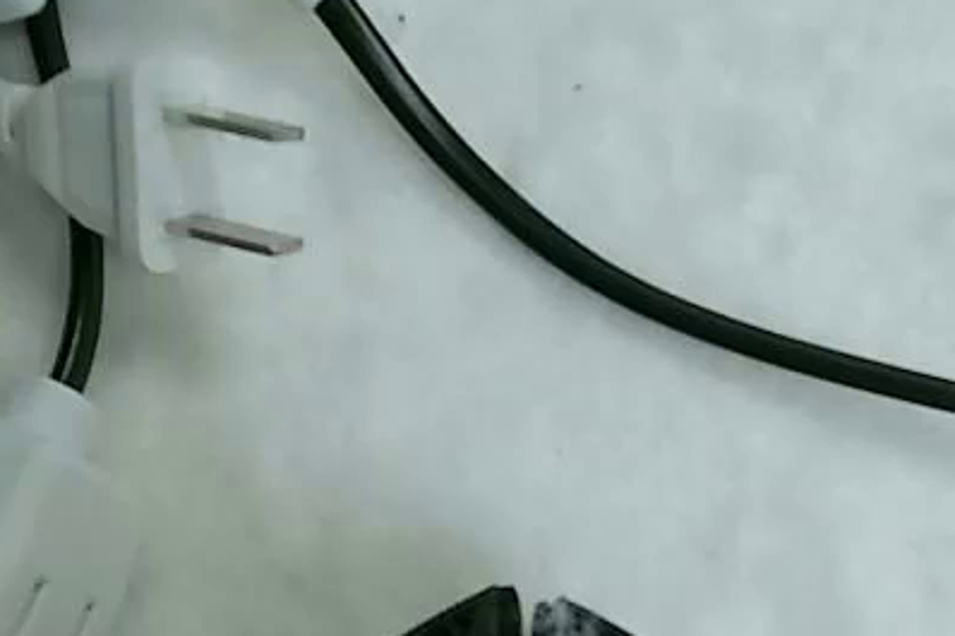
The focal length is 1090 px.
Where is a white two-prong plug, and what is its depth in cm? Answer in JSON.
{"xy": [99, 138], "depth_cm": 13.0}
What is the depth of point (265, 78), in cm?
15.1
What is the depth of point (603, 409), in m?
0.14
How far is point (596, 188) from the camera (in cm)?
14.8
